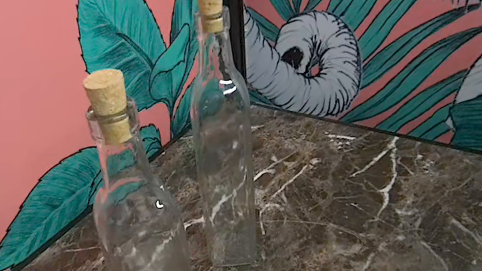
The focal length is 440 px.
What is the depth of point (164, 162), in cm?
68.4
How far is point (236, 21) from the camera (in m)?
0.797
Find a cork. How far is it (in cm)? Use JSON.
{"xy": [103, 85], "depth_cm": 23.8}
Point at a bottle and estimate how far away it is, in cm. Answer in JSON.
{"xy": [137, 216], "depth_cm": 27.3}
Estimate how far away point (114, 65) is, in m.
0.636
